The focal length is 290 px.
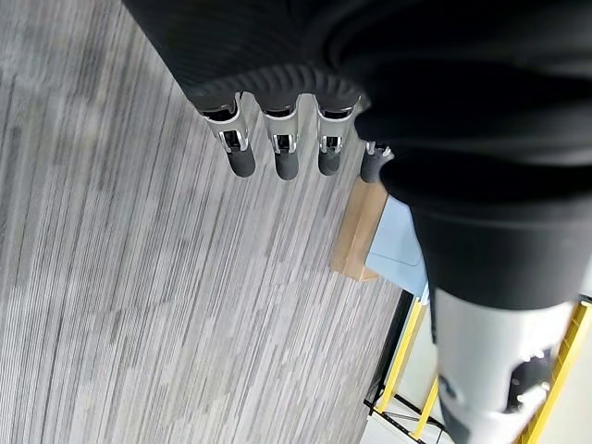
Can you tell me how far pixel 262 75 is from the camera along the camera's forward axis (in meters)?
0.083

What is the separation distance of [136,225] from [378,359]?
1.952 metres

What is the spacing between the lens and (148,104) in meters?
0.462

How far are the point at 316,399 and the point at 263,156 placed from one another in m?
1.222

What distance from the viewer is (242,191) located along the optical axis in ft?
2.192

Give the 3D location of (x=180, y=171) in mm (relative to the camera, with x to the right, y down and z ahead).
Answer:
(-226, -125, 539)

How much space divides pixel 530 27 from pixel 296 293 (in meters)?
0.961

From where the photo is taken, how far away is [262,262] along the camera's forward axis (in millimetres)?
797

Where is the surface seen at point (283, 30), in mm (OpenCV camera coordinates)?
(-4, -48, 67)

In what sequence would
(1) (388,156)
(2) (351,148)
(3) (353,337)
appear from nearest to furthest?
(1) (388,156)
(2) (351,148)
(3) (353,337)

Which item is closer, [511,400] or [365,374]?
[511,400]

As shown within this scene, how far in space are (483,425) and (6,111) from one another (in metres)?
0.532

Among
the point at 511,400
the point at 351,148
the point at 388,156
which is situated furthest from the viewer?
the point at 351,148

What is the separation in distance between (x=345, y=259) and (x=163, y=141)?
73.8cm

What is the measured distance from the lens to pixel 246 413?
0.972 metres

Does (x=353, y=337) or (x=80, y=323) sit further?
(x=353, y=337)

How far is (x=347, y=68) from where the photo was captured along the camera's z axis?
6.5 cm

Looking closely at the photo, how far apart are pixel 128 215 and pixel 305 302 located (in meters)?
0.679

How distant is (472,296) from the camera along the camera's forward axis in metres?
0.060

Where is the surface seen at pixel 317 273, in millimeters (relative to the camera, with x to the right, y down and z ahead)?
(55, 125, 1041)

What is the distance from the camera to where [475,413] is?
6.6cm

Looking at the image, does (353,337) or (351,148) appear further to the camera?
(353,337)

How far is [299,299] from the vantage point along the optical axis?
100.1cm
